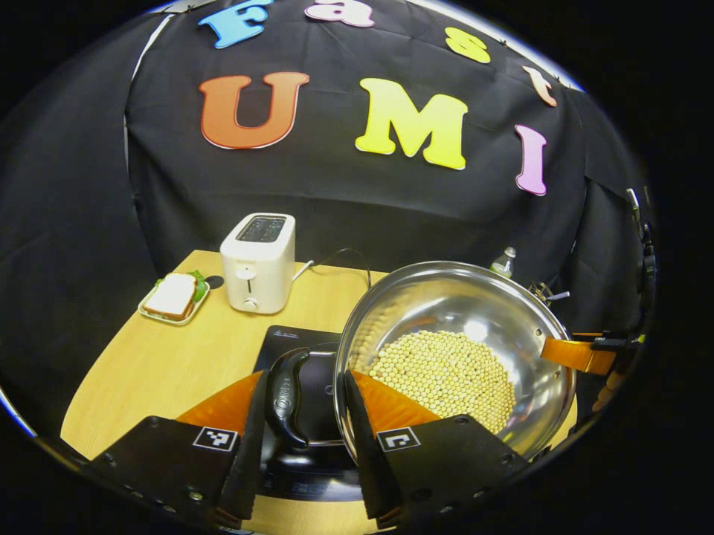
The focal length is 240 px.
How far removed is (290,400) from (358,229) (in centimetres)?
63.4

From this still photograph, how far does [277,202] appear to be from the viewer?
622 millimetres

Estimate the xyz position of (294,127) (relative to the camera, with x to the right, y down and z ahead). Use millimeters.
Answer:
(-148, -428, 517)

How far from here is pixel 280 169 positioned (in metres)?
0.57

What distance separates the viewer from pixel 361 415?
84mm

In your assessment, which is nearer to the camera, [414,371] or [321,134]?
[414,371]

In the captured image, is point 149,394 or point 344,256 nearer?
point 149,394

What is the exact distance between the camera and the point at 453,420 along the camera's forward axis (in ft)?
0.23

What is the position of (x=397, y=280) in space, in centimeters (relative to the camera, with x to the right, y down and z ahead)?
(3.7, 1.3, 21.5)

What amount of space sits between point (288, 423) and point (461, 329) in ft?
0.71

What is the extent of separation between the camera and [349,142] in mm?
568

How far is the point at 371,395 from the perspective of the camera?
104 mm

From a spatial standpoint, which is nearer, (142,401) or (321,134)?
(142,401)

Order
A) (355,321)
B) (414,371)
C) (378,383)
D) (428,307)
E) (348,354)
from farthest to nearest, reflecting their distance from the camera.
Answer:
(428,307) > (414,371) > (355,321) > (348,354) > (378,383)

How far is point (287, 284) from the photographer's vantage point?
1.544 feet

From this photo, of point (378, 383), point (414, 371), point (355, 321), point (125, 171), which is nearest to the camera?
point (378, 383)

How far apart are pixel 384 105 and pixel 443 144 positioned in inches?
8.48

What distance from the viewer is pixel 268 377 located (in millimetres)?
118

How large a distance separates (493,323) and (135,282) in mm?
916

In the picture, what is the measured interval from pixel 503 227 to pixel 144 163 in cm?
120.8

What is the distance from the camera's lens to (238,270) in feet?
1.19

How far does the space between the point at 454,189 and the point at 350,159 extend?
338 mm

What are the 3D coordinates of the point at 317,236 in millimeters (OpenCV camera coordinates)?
(-115, -105, 698)
